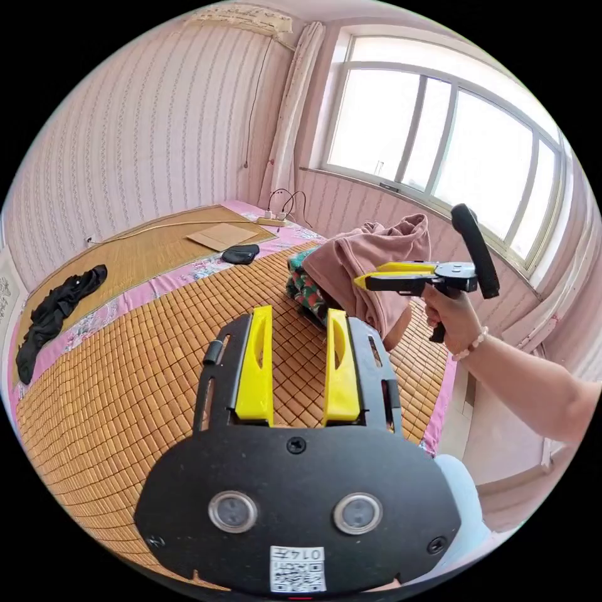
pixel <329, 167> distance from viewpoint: 1.383 m
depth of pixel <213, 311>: 0.518 m
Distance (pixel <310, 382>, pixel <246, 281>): 0.429 m
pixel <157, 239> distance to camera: 0.801 m
